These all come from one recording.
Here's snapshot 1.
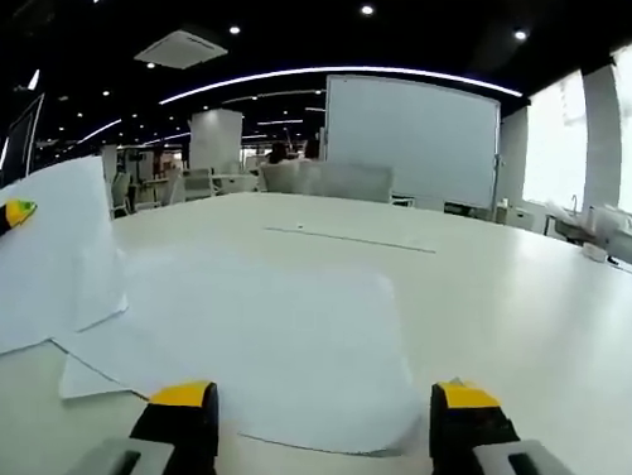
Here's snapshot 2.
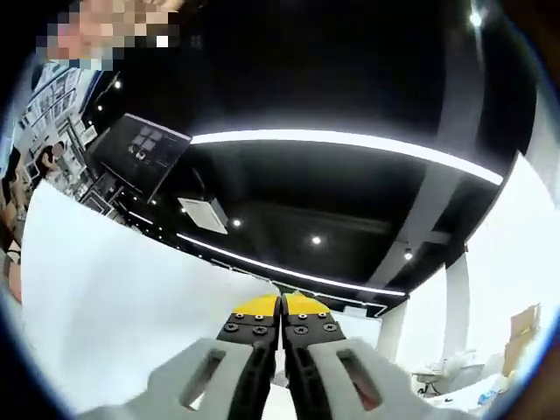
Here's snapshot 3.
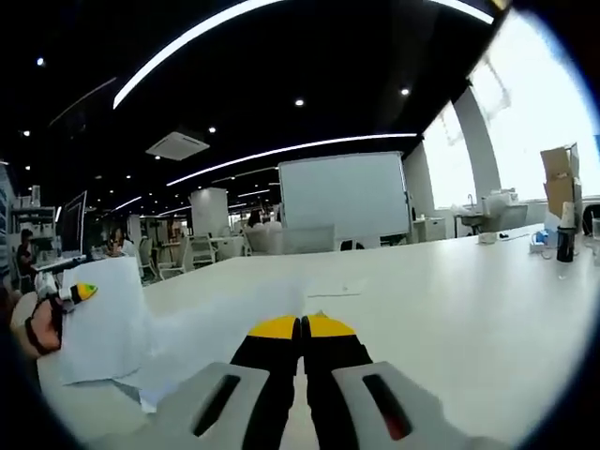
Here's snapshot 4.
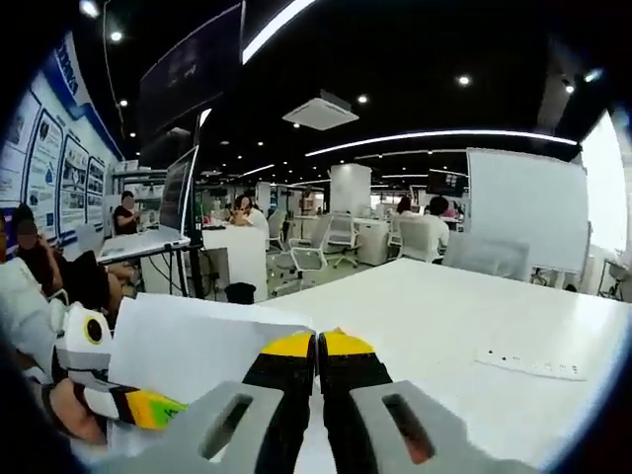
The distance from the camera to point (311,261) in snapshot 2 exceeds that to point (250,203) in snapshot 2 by 0.70 metres.
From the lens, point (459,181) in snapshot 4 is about 2.36 metres away.
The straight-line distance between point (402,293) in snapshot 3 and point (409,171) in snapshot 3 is 5.80 metres.
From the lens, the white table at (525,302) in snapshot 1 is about 0.23 metres away.
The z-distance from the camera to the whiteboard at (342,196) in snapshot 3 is 1.33 metres.
